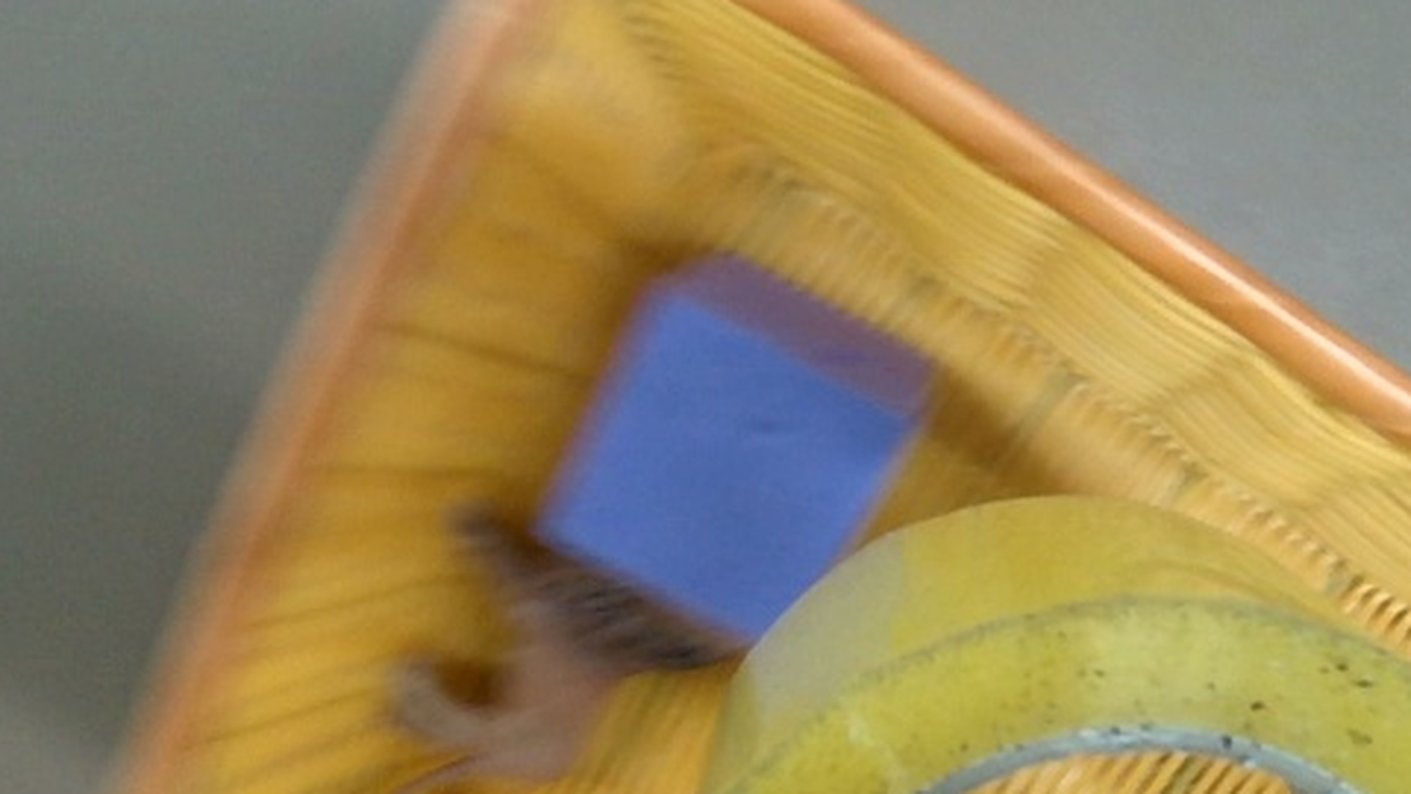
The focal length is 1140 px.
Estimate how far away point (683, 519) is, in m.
0.25
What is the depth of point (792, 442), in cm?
24.0
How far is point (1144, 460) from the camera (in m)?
0.28
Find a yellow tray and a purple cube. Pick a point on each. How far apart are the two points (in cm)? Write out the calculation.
Yellow tray: pixel (642, 95), depth: about 25.9 cm
Purple cube: pixel (754, 419), depth: about 24.0 cm
Difference across the image: about 8.0 cm
Depth difference = 25.9 - 24.0 = 1.9 cm
Straight-line distance = sqrt(difference across the image^2 + depth difference^2) = sqrt(8.0^2 + 1.9^2) = 8.2 cm
